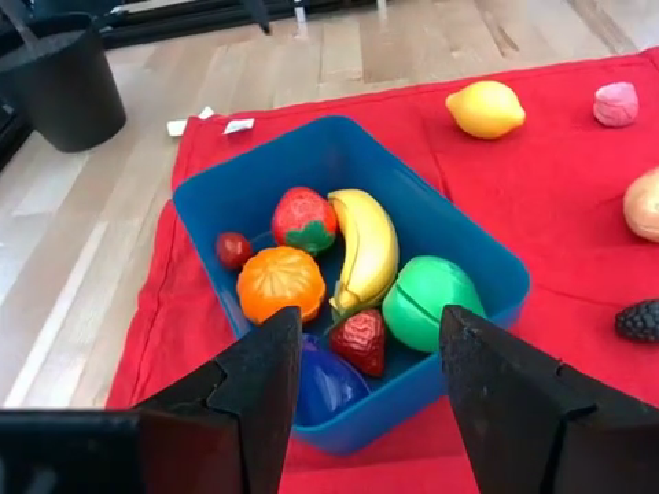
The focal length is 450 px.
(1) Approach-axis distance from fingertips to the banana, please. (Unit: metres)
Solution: 0.152
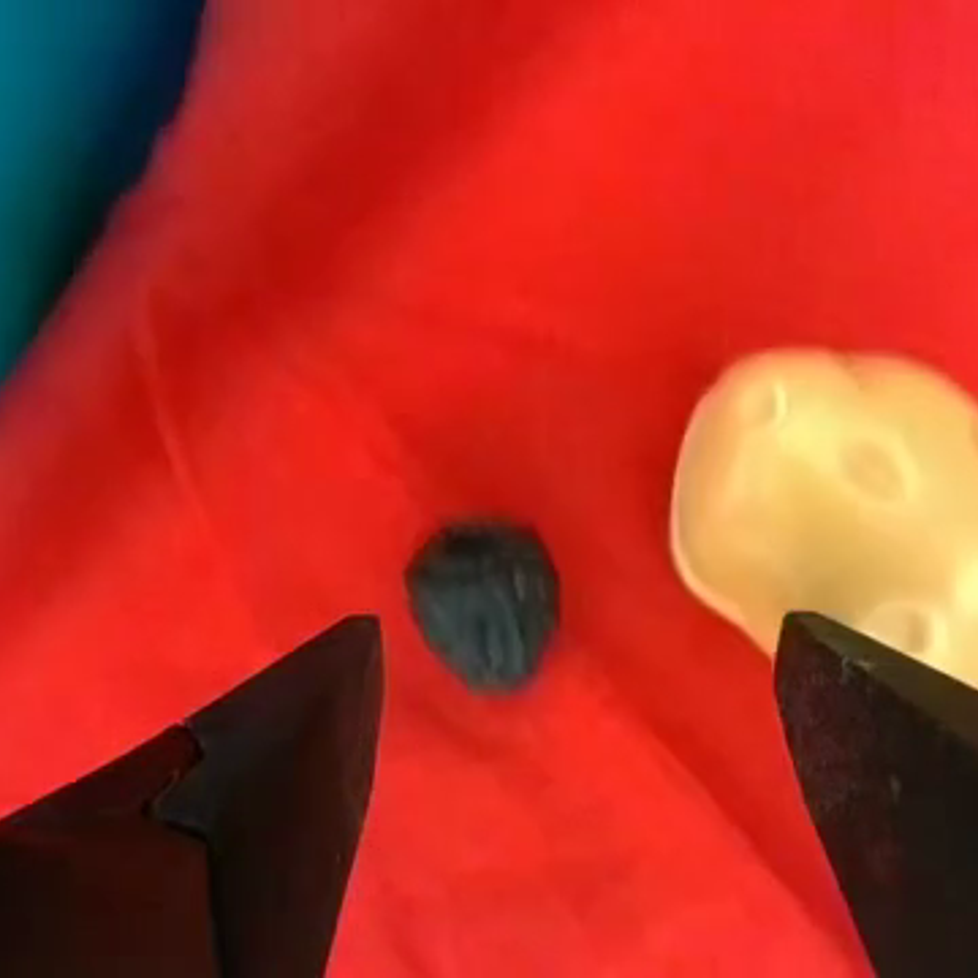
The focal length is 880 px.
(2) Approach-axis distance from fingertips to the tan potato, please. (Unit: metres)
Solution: 0.011
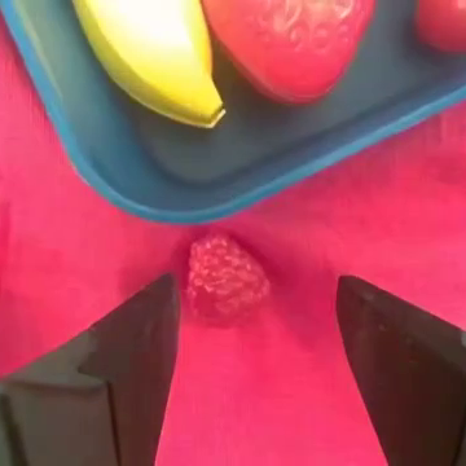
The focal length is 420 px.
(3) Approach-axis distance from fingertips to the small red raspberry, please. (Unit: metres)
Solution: 0.021
